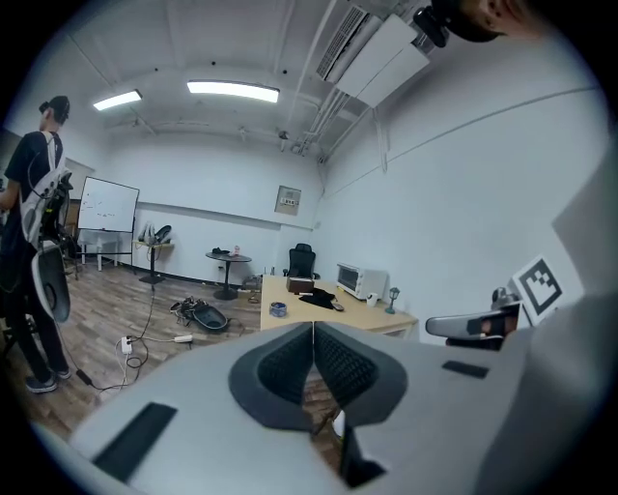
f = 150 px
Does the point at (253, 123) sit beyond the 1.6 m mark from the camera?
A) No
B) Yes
B

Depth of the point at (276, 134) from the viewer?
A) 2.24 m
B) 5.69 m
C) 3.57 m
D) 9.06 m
A

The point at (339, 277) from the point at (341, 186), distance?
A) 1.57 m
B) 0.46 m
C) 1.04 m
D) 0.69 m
A

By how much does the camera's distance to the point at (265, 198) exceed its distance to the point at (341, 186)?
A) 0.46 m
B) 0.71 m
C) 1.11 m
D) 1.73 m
A

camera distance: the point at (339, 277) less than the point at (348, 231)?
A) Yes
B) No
A

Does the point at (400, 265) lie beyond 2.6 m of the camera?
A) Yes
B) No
B

